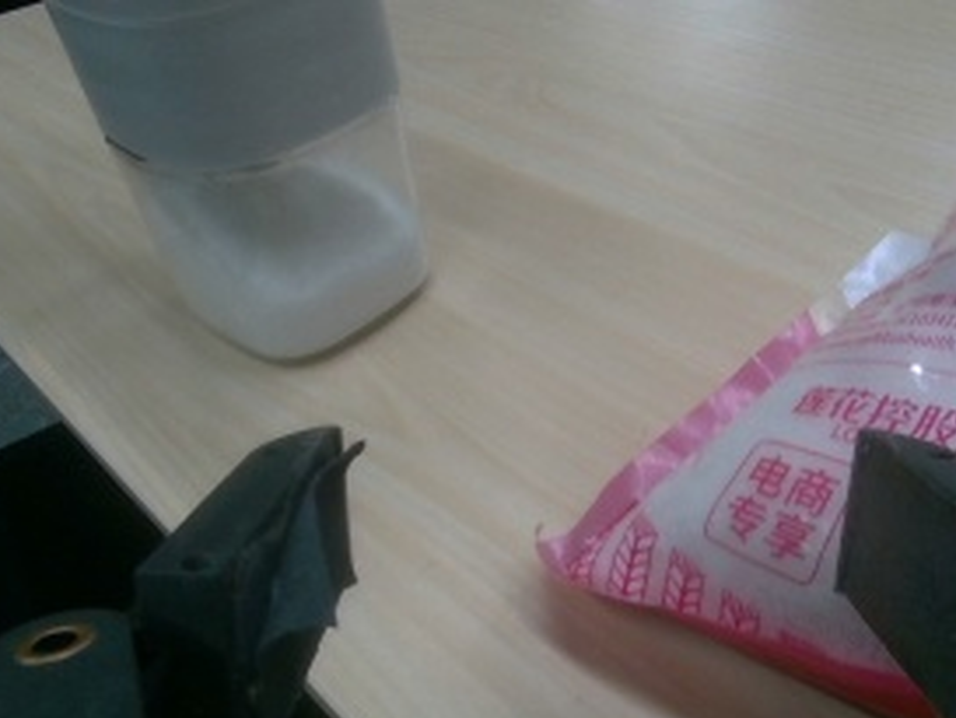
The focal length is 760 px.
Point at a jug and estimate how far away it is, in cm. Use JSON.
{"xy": [257, 159], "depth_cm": 19.0}
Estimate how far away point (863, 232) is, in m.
0.271
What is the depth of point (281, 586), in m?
0.075
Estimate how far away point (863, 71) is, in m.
0.357
